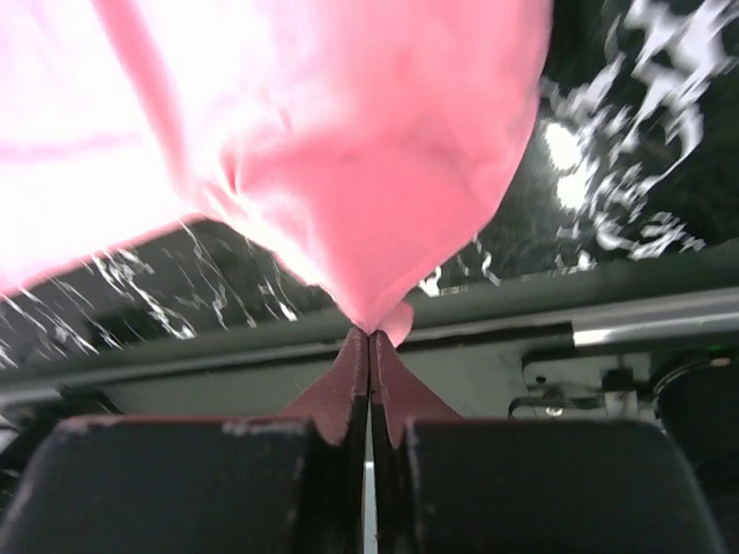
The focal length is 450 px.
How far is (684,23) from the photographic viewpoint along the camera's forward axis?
0.166m

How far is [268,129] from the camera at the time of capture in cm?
22.3

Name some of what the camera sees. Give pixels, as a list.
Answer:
- pink cloth (346,151)

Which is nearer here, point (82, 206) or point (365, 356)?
point (365, 356)

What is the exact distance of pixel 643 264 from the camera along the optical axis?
0.747 feet

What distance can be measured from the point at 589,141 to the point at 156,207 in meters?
0.251

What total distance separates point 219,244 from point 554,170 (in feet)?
0.669

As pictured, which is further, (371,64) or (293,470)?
(371,64)

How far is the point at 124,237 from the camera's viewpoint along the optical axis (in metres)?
0.313

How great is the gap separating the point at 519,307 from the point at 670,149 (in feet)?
0.369

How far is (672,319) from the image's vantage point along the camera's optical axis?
241 millimetres

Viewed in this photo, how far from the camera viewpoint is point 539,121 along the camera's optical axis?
0.199m

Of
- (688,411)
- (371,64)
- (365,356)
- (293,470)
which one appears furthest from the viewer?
(688,411)

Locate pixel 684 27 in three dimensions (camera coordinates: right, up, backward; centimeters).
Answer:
(11.6, 9.5, -16.7)

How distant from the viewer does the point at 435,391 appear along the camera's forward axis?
1.045 feet

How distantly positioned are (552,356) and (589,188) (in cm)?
10.5

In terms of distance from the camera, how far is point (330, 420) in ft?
0.252

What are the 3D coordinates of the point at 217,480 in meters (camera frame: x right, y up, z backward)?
(-0.011, -0.014, -0.031)
